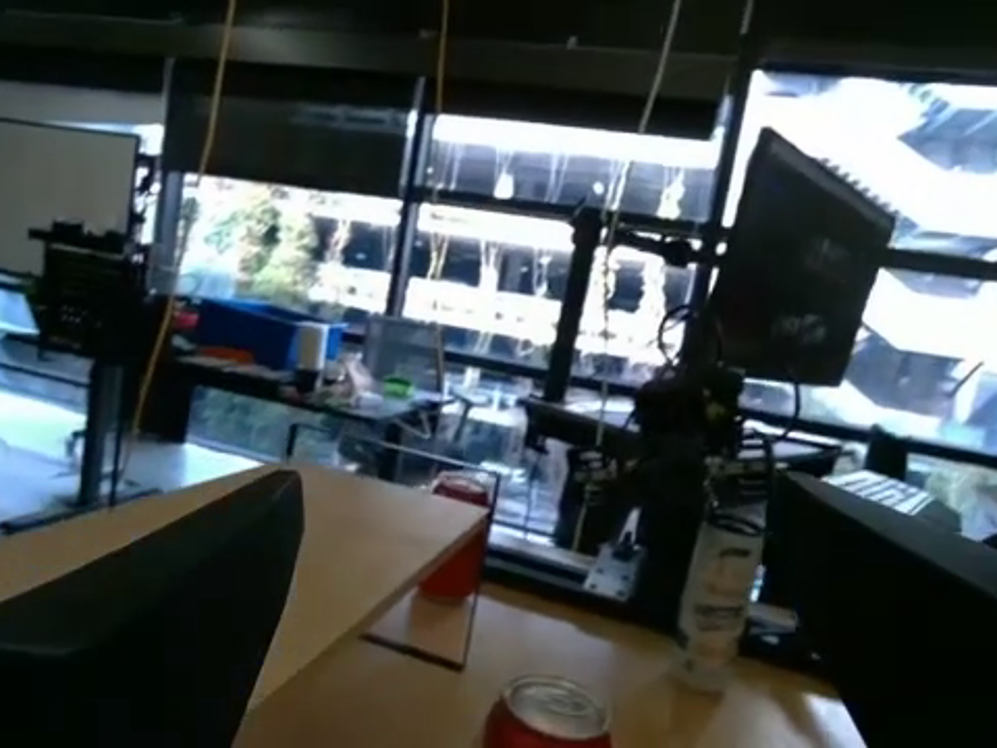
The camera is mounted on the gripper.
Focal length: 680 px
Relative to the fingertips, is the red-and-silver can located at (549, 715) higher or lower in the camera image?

Lower

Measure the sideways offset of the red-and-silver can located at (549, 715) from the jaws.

1.1 inches to the right

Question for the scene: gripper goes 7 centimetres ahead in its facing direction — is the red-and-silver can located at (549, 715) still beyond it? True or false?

True

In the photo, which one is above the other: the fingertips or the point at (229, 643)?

The fingertips

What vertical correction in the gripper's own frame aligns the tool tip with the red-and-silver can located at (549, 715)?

8.5 inches down

